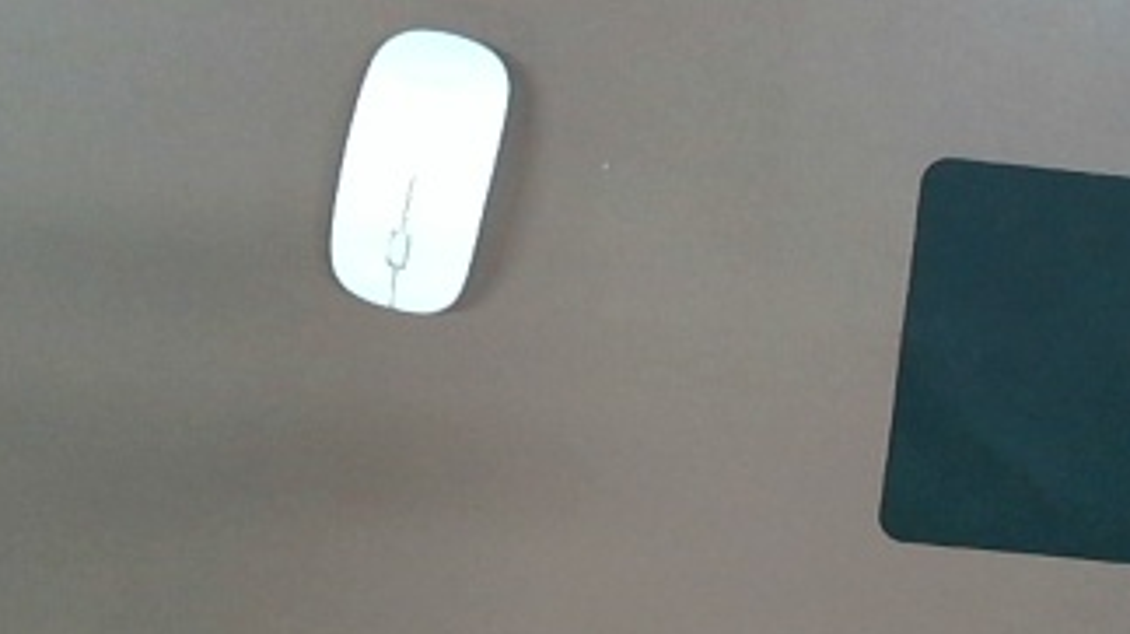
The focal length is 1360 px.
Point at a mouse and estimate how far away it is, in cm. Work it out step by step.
Pixel: (425, 134)
Edge pixels: (384, 308), (449, 31)
Span in pixels = sqrt((449 - 384)^2 + (308 - 31)^2) = 285 px
Physical span ≈ 11.2 cm
Depth = focal length * physical span / span in pixels = 1360 * 11.2 / 285 = 53.4 cm
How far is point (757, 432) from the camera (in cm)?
56.6
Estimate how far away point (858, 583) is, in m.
0.575
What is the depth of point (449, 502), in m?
0.569
